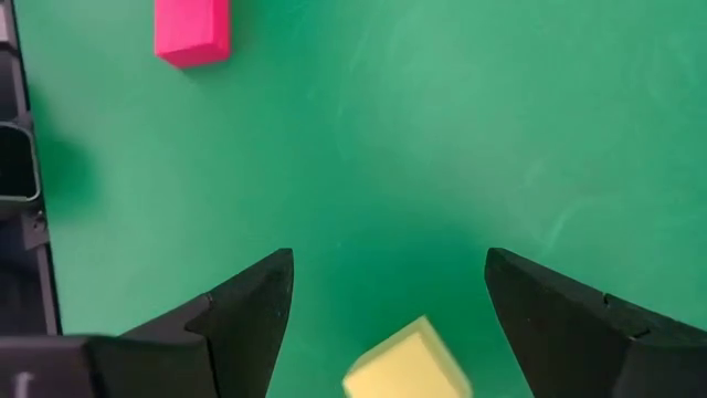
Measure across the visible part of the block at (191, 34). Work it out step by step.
Physical size ≈ 3.2 cm
Endpoints: (155, 34), (229, 34)
Size in the image = 229 − 155 = 74 px
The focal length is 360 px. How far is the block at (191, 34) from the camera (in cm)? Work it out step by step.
Depth = focal length × physical size ÷ size in the image = 360 × 3.2 ÷ 74 = 15.6 cm
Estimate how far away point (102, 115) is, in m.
0.18
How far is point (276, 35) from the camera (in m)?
0.16
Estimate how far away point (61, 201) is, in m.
0.18
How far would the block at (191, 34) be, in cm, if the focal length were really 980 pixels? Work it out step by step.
Depth = focal length × physical size ÷ size in the image = 980 × 3.2 ÷ 74 = 42.4 cm
